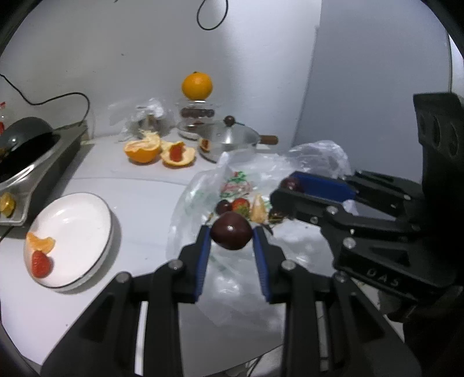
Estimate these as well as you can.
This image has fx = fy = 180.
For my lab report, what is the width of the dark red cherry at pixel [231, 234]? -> 2.6 cm
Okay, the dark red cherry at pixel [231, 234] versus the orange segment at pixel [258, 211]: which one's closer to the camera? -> The dark red cherry
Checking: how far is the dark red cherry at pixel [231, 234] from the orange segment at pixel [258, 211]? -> 17.9 cm
